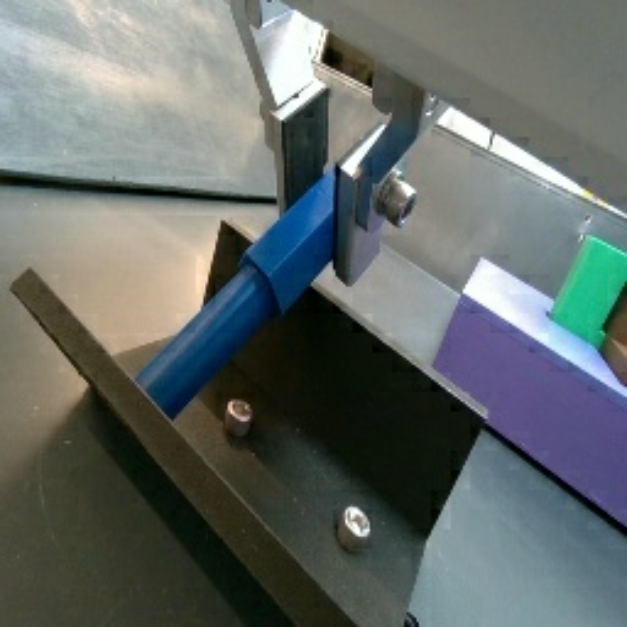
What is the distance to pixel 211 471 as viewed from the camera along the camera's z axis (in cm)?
7.8

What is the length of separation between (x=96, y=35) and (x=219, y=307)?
27.7 cm

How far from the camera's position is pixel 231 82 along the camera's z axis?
447mm

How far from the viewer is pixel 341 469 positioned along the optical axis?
148 millimetres

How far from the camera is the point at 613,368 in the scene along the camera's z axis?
246 millimetres

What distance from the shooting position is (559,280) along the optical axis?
477 mm

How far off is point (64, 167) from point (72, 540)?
8.55 inches

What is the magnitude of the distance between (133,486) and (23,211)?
163 millimetres

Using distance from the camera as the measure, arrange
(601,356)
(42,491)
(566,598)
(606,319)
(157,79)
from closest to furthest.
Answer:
(42,491), (566,598), (601,356), (606,319), (157,79)

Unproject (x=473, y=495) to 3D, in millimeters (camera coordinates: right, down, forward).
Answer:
(81, 67, 184)

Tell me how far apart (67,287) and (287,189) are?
0.112 meters

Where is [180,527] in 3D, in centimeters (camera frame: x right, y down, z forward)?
(-3.7, 4.7, 11.1)

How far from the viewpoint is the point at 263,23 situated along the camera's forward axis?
4.44 inches

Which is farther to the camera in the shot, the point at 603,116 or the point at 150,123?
the point at 150,123

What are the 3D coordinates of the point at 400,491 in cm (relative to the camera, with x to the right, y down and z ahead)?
(3.4, 4.9, 14.0)

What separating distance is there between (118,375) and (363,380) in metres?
0.084

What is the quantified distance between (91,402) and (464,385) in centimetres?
20.9

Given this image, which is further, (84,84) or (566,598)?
(84,84)

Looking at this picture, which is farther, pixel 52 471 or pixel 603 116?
pixel 52 471

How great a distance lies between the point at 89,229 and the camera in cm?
22.7

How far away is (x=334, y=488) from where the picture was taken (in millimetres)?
139

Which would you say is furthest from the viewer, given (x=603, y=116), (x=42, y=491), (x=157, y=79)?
(x=157, y=79)

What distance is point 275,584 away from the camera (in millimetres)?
69
